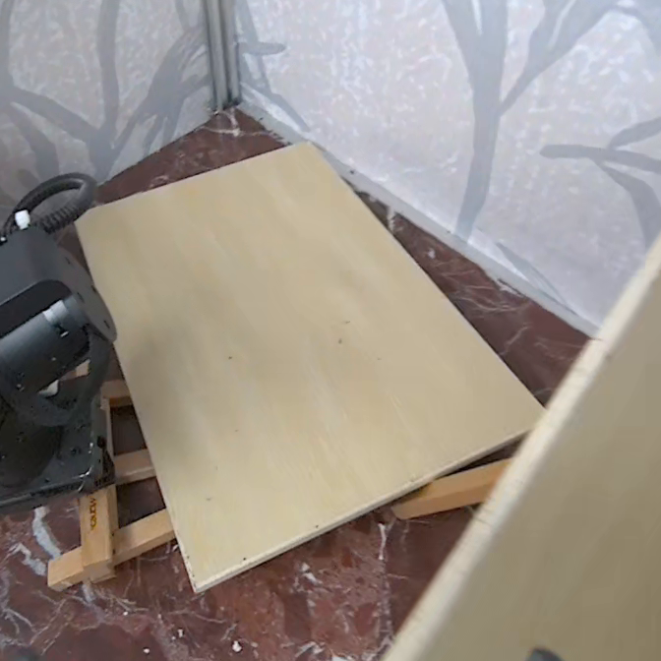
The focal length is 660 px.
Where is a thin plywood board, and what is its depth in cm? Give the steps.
Position in the image: (315, 381)
Edges: (134, 406), (421, 270)
Size in the image = √((421 − 134)² + (406 − 270)²) = 318 px
Real size ≈ 29.2 cm
Depth = focal length × real size ÷ size in the image = 660 × 29.2 ÷ 318 = 60.6 cm
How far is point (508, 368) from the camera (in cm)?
56.1
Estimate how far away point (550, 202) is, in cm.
64.0
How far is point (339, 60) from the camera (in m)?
0.754
